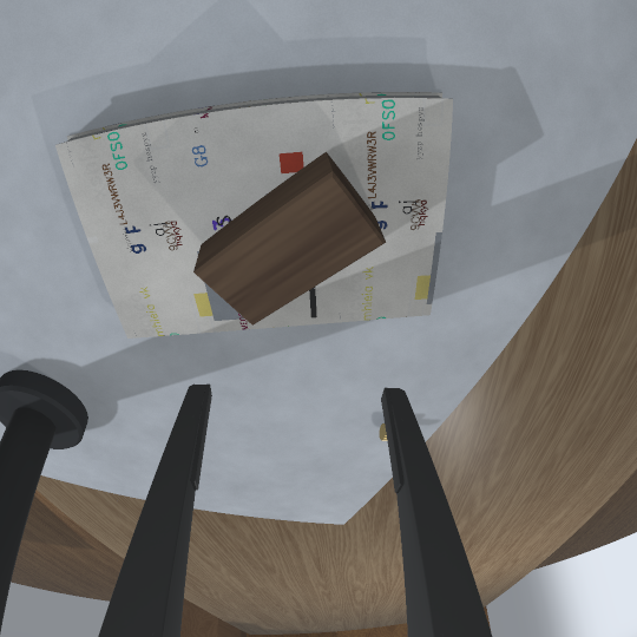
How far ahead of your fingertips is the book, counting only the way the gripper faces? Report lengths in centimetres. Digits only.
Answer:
10.6
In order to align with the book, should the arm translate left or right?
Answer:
left
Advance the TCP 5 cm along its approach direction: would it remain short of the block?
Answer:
yes
